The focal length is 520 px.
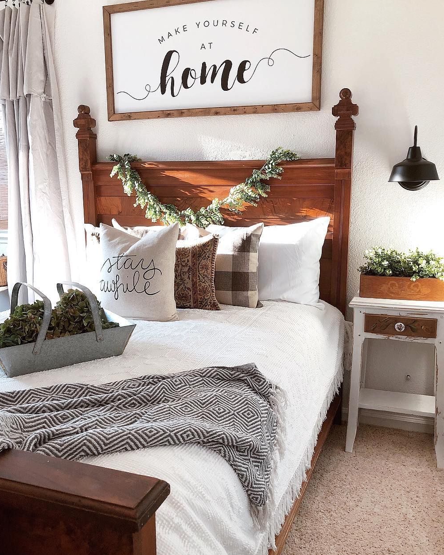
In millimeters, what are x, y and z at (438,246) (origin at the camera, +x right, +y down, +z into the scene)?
(1057, -151, 2563)

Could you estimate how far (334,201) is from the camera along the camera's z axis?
262 centimetres

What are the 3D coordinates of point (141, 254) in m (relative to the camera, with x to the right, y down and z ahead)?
(-0.35, -0.10, 2.24)

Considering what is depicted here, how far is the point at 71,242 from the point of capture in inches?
128

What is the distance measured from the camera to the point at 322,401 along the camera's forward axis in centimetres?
206

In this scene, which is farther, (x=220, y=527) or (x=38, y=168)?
(x=38, y=168)

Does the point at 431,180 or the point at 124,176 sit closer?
the point at 431,180

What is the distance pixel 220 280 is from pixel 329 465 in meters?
0.98

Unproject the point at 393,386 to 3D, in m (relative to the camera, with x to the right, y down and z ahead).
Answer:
(0.90, 0.57, 2.75)

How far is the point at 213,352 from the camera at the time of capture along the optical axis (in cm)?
178

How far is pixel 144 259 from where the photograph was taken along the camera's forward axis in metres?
2.23

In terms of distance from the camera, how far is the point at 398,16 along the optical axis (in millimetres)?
2443

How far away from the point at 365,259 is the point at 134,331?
1285 mm

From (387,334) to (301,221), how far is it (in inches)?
29.2

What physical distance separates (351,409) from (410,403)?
278 millimetres

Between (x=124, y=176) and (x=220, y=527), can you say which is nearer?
(x=220, y=527)

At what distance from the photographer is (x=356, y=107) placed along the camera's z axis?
249cm

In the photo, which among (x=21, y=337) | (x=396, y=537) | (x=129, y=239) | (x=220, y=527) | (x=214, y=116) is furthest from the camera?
(x=214, y=116)

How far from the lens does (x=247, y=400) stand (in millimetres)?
1405

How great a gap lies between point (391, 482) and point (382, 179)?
1416 mm

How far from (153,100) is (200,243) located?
1028mm

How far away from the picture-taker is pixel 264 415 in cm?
140

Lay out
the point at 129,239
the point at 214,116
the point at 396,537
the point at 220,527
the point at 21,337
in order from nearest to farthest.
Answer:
the point at 220,527 → the point at 21,337 → the point at 396,537 → the point at 129,239 → the point at 214,116
